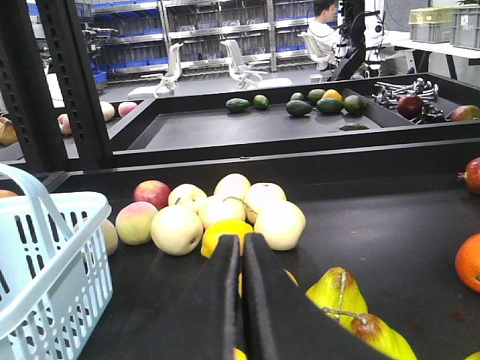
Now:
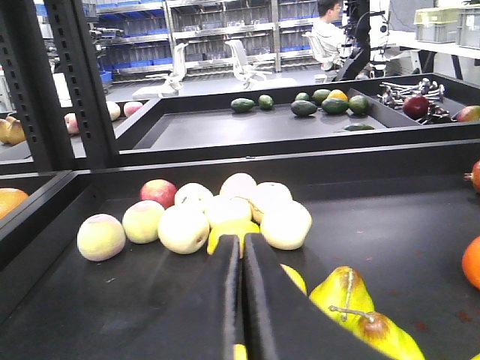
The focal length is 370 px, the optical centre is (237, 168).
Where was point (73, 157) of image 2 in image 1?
[66, 158]
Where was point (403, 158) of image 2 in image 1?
[397, 158]
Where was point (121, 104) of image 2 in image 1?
[116, 104]
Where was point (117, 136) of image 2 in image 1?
[111, 137]
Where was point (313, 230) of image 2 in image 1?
[307, 231]
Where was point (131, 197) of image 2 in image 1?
[125, 198]
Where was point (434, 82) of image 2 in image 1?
[428, 82]
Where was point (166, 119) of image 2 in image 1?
[161, 119]
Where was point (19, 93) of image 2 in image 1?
[11, 93]
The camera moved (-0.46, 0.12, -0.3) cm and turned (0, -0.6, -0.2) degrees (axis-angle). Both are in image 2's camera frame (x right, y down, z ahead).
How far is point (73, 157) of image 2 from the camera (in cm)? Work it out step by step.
Match in image 1: (66, 158)
Lens distortion: small
With the camera's turn undone = (66, 158) rotated by (0, 0.6, 0.2) degrees = (71, 157)
Disparity in x = 71 - 73 = -2 px, too small to triangulate
Estimated depth ≈ 96.2 cm
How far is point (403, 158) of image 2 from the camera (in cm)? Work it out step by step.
Match in image 1: (397, 158)
Lens distortion: small
With the camera's turn undone = (397, 158) rotated by (0, 0.6, 0.2) degrees = (402, 159)
Disparity in x = 402 - 403 = -1 px, too small to triangulate
Estimated depth ≈ 80.7 cm
